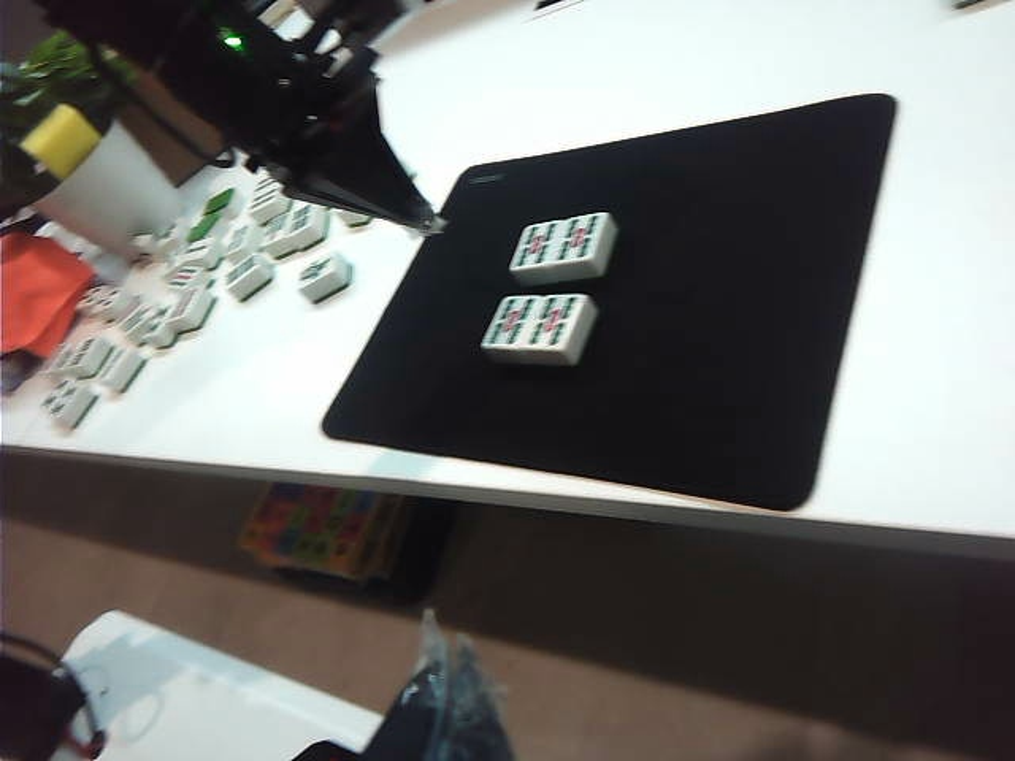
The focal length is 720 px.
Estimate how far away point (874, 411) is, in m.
0.341
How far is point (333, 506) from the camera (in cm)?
148.0
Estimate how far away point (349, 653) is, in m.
1.492
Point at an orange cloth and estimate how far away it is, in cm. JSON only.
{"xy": [43, 281], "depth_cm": 95.3}
